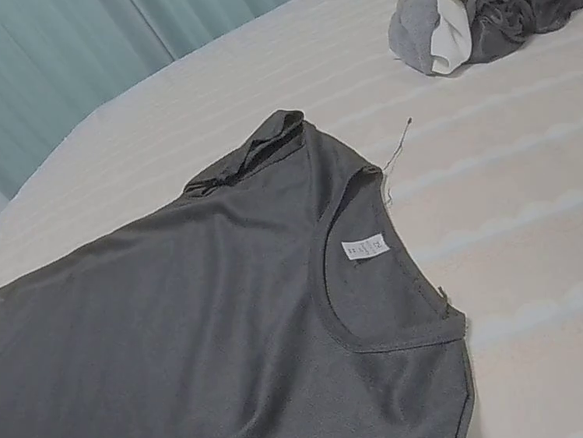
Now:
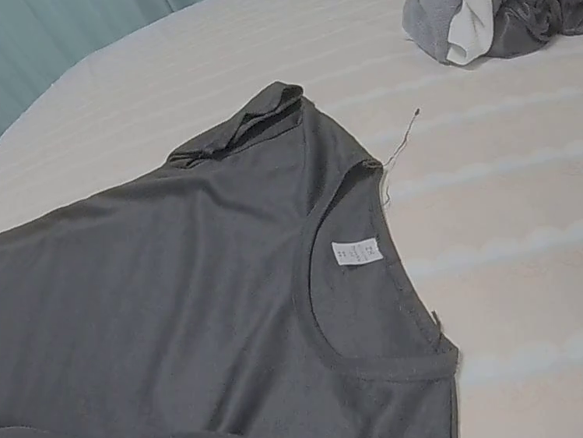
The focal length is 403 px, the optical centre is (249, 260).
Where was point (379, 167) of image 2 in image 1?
[379, 172]
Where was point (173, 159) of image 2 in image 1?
[189, 189]
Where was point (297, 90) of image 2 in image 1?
[298, 115]
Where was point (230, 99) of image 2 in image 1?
[238, 130]
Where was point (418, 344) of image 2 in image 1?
[428, 317]
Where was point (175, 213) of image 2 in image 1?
[196, 237]
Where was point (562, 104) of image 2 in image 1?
[541, 95]
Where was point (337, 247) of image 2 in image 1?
[347, 245]
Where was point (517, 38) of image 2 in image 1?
[494, 42]
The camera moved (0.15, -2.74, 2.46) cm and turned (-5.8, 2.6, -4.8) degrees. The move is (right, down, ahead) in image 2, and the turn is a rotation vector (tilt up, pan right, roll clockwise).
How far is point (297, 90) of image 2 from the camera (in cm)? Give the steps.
Match in image 1: (298, 115)
Lens distortion: too large to triangulate
Estimated depth: about 41.3 cm
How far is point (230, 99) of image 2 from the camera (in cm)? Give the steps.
Match in image 1: (238, 130)
Lens distortion: too large to triangulate
Estimated depth: about 53.1 cm
